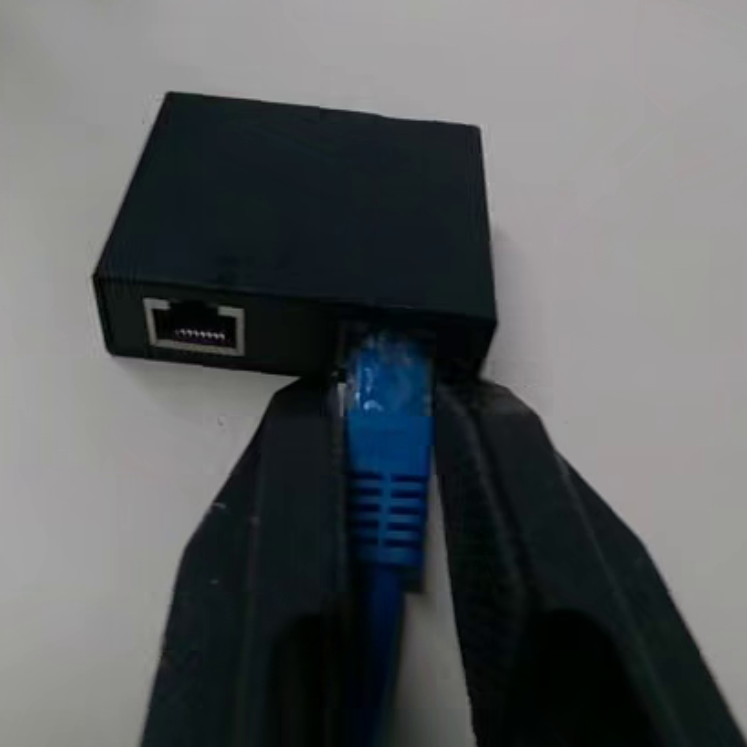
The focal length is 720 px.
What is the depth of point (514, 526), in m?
0.06
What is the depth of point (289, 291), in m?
0.10
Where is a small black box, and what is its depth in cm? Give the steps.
Pixel: (280, 229)
Opposite edges: (117, 219), (490, 262)
Size in the image = sqrt((490 - 117)^2 + (262 - 219)^2) = 375 px
Real size ≈ 5.5 cm
Distance from the camera = focal length * real size / size in the image = 720 * 5.5 / 375 = 10.6 cm
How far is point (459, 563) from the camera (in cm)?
7.5
